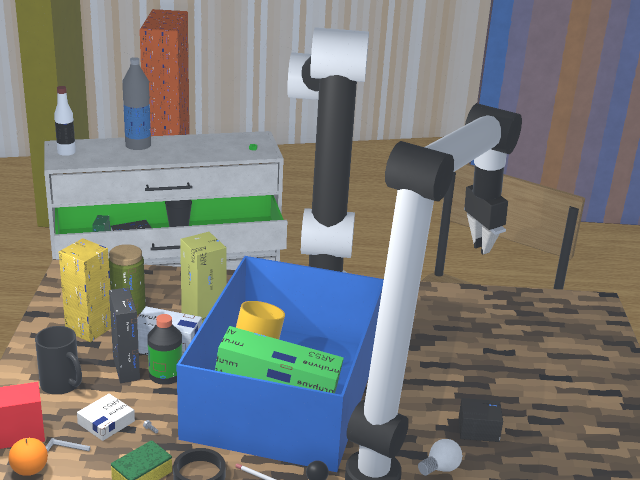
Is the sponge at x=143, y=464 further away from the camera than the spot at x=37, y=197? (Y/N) N
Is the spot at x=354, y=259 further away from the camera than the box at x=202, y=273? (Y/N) Y
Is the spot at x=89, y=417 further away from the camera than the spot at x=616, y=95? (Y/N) N
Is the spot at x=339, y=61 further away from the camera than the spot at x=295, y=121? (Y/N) N
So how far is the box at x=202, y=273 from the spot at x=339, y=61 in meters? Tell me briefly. Around 0.51 m, point to point.
